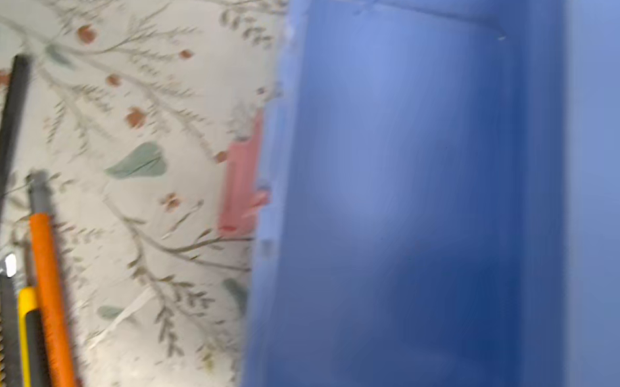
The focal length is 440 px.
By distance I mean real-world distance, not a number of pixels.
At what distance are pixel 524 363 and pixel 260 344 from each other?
0.309 ft

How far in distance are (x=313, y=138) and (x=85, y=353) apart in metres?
0.16

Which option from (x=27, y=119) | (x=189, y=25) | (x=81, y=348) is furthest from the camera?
(x=189, y=25)

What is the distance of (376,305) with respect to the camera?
245 mm

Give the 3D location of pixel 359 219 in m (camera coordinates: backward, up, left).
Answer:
(-0.256, -0.015, -0.024)

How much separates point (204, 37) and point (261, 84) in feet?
0.14

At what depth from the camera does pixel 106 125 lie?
0.23 metres

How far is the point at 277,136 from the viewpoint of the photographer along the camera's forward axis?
0.18 metres

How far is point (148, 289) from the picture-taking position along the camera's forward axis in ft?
0.70

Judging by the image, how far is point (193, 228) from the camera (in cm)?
23.1

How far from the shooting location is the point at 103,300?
20.6 centimetres

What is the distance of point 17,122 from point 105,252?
85 millimetres

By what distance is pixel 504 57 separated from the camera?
31.1cm

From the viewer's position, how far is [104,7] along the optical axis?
0.25 m

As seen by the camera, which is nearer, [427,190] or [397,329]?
[397,329]

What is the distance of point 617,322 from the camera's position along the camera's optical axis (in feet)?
0.63

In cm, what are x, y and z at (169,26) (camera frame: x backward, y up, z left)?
(-26.2, 9.1, 8.4)

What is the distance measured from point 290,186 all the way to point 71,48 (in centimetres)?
14.5

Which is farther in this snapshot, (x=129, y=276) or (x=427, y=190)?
(x=427, y=190)

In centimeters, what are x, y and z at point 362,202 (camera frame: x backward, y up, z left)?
(-25.9, -0.6, -2.6)

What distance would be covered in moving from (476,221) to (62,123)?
23.5cm

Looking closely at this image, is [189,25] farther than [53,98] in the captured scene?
Yes

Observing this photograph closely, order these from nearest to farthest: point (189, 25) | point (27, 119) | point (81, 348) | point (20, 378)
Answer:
point (20, 378) → point (81, 348) → point (27, 119) → point (189, 25)
